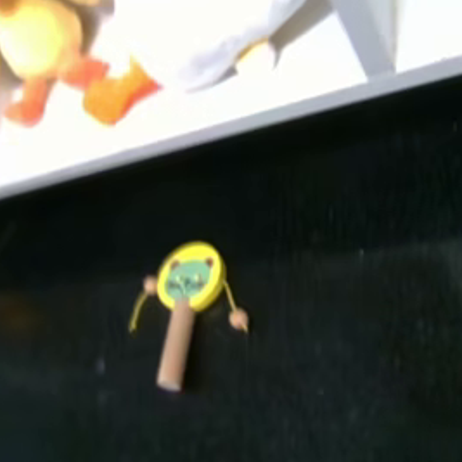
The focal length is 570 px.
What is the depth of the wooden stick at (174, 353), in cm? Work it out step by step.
Actual size ≈ 6.1 cm
Endpoints: (168, 389), (184, 299)
Size in pixels = √((184 − 168)² + (389 − 299)²) = 91 px
Depth = focal length × actual size ÷ size in pixels = 570 × 6.1 ÷ 91 = 38.2 cm
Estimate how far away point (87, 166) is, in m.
0.382
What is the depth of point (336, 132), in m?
0.380
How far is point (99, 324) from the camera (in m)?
0.438
